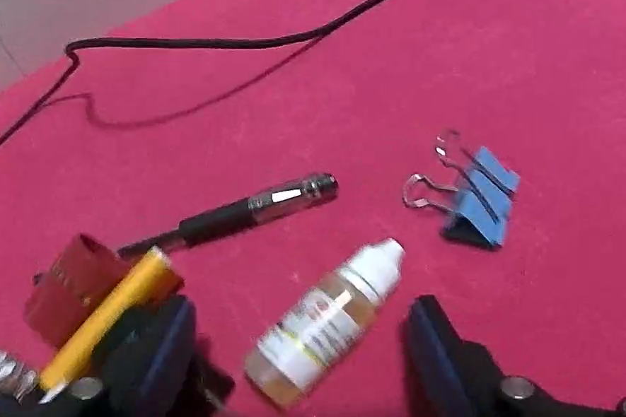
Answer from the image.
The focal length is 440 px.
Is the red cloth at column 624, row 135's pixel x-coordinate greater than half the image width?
yes
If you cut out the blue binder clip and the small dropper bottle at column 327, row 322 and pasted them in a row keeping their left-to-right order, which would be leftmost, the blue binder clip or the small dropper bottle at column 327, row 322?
the small dropper bottle
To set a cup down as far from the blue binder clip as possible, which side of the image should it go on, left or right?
left
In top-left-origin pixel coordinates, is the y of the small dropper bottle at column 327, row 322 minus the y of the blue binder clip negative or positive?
positive
